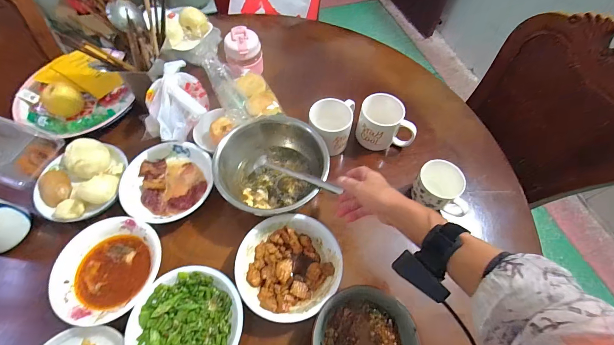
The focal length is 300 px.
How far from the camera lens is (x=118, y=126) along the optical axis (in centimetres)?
71.6

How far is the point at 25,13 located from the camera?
866mm

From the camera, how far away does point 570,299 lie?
0.267 metres

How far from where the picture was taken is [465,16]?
2.061m

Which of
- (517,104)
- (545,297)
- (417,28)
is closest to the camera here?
(545,297)

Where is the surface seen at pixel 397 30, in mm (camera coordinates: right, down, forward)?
(699, -1096, 2304)

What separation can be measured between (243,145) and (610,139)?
791 millimetres

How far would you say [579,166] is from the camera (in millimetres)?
709

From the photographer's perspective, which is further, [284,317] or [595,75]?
[595,75]

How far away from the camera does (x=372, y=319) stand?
1.625 feet

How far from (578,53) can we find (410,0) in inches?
75.88

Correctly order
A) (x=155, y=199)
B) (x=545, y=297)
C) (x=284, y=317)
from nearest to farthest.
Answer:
(x=545, y=297), (x=284, y=317), (x=155, y=199)

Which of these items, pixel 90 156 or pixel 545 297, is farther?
pixel 90 156

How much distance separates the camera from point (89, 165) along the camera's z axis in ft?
2.002

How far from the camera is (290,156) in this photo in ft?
2.162

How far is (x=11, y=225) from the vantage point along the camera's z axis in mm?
559

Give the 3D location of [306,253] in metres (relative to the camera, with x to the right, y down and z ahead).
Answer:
(0.000, 0.148, 0.546)

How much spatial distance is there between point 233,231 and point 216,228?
0.108ft

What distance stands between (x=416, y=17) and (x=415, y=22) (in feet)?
0.111

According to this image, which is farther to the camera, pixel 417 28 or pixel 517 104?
pixel 417 28

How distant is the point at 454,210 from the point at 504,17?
1.868 meters

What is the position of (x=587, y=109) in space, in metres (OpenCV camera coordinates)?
(0.651, -0.147, 0.693)

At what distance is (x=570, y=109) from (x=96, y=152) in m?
1.098
